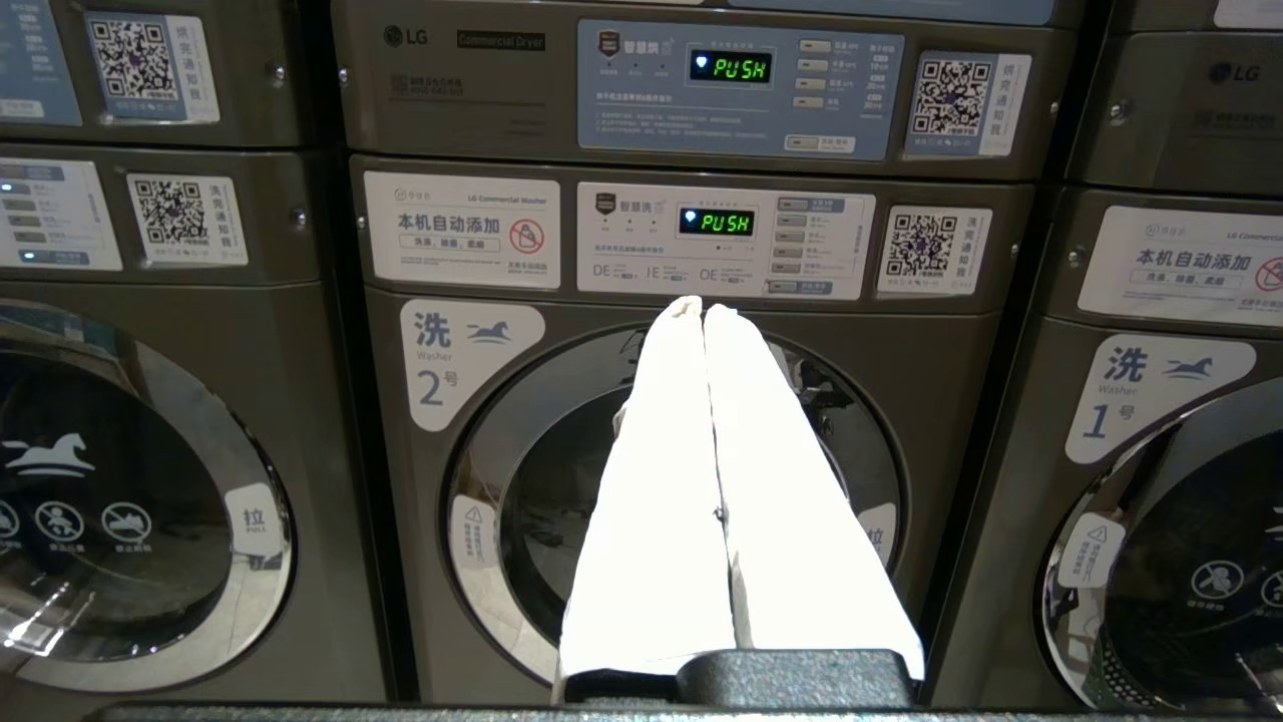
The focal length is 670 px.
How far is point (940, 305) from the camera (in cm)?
67.2
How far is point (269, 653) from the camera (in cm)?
86.2
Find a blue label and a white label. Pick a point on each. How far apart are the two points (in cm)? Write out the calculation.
Blue label: at (693, 88), depth: about 57.6 cm
White label: at (465, 229), depth: about 63.2 cm
Difference in the image plane: about 23.9 cm
Depth difference = 63.2 - 57.6 = 5.6 cm
Total distance = sqrt(difference in the image plane^2 + depth difference^2) = sqrt(23.9^2 + 5.6^2) = 24.5 cm
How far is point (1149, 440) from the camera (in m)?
0.698
